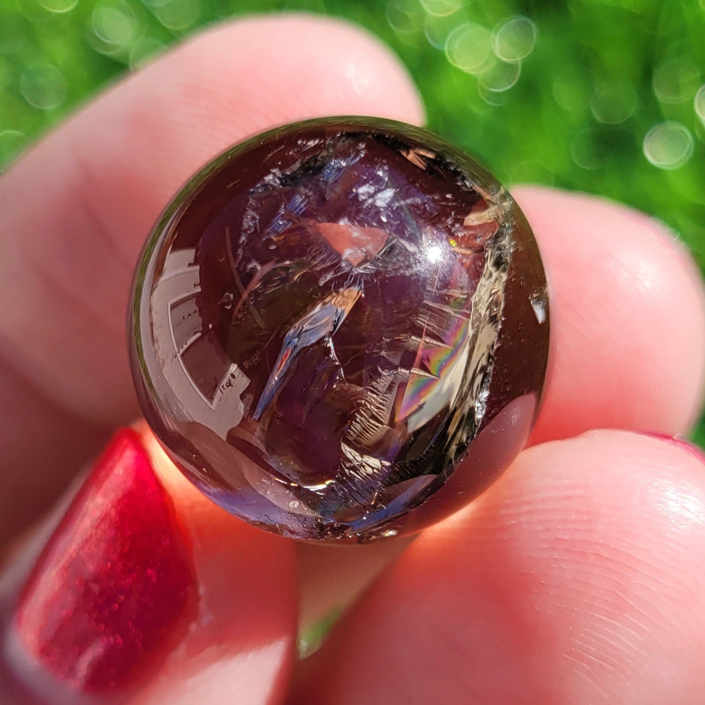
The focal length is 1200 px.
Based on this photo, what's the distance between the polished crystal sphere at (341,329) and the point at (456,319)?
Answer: 0.7cm
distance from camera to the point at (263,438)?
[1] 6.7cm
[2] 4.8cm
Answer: 1
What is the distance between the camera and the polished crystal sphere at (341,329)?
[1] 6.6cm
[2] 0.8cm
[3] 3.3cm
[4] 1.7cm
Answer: 1
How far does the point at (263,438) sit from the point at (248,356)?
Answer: 0.5cm
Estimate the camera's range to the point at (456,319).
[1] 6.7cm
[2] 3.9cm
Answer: 1
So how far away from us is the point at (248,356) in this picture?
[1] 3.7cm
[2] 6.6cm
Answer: 2
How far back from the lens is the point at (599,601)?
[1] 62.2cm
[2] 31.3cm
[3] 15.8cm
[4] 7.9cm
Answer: 4
